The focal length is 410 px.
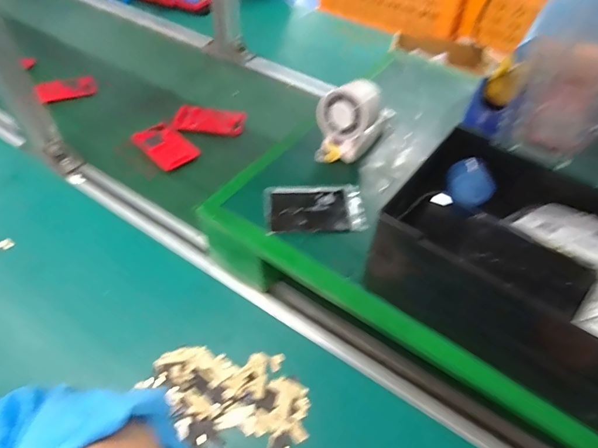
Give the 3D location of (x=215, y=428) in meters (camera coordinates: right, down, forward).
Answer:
(-0.085, 0.211, 0.424)

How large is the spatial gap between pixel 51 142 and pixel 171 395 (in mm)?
443

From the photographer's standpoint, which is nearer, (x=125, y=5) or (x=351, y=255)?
(x=351, y=255)

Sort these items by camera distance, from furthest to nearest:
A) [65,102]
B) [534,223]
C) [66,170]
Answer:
[65,102]
[66,170]
[534,223]

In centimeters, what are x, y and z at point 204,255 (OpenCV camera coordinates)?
(-12.8, 4.3, 56.0)

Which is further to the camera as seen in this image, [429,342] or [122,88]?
[122,88]

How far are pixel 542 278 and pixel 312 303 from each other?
0.265 m

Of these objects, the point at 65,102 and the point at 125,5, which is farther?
the point at 125,5

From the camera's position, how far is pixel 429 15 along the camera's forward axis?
167.5 cm

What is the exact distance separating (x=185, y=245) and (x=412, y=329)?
325 mm

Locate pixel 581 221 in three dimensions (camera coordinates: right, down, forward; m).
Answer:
(0.251, -0.002, 0.362)

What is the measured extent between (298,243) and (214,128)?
381 mm

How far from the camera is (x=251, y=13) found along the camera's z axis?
1179mm

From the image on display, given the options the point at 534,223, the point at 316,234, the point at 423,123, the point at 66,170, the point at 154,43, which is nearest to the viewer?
the point at 534,223

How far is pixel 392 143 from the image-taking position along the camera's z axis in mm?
561

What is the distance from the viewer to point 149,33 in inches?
38.96

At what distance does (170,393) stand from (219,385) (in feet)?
0.169

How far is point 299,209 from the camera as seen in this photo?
47.6cm

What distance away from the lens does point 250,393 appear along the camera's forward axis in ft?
1.458

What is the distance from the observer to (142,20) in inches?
40.22

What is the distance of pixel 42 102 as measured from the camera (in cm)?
73.7

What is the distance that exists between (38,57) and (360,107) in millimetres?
730

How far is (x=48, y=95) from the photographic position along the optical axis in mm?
756
